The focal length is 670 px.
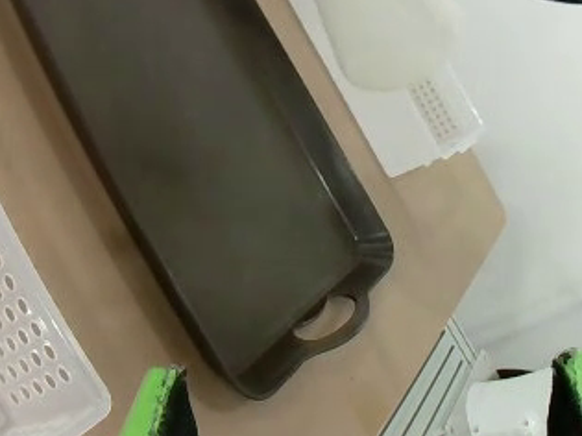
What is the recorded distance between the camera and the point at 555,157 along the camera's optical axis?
5.312ft

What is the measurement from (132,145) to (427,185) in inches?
18.67

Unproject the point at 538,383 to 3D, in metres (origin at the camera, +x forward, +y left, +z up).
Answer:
(0.926, -0.361, -0.249)

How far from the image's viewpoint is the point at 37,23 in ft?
1.331

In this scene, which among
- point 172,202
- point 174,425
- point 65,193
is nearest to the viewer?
point 174,425

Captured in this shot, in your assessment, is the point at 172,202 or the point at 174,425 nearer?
the point at 174,425

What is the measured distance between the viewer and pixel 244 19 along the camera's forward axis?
623 millimetres

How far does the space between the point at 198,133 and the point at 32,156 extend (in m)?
0.161

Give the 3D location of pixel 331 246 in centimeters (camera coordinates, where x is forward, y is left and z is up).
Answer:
(60.9, -3.7, -2.6)

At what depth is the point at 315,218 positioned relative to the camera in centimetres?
60.6

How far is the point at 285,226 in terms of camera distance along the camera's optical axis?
56.5 cm

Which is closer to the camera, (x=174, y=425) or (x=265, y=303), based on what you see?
(x=174, y=425)

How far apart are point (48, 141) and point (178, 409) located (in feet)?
1.054

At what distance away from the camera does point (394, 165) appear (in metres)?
0.760

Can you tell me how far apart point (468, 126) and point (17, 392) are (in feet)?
2.323

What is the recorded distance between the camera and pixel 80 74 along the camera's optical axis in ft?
1.477

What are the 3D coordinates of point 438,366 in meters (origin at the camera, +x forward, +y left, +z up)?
(0.955, -0.214, -0.221)

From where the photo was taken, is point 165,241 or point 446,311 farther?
point 446,311

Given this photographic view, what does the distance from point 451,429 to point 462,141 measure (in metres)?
0.414

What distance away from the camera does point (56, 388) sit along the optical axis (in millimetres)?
292

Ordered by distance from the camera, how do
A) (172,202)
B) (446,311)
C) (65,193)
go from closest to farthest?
(65,193)
(172,202)
(446,311)

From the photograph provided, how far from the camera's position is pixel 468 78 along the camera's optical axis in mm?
1629
